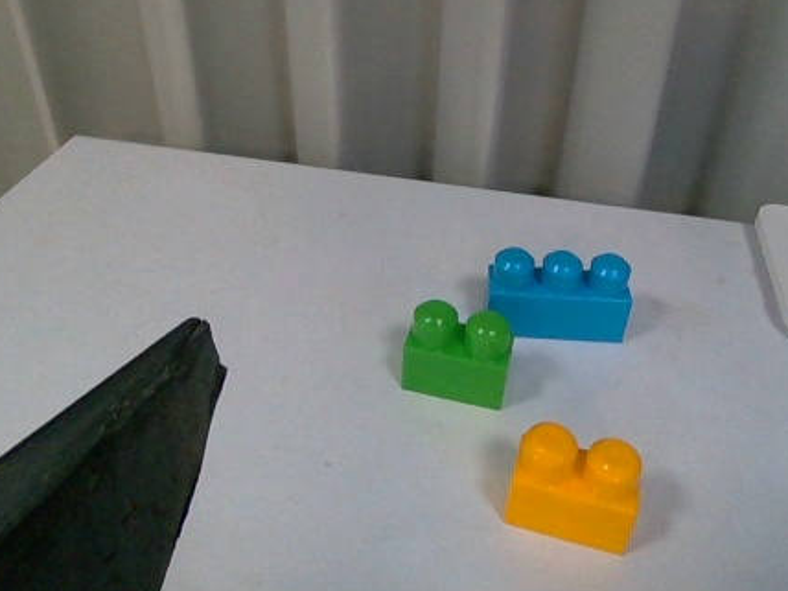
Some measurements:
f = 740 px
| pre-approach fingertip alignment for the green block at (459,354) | left by 0.0 centimeters, down by 22.5 centimeters |
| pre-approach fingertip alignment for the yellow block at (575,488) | right by 5.5 centimeters, down by 23.3 centimeters |
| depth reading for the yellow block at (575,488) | 36.1 centimeters |
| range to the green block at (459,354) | 43.6 centimeters |
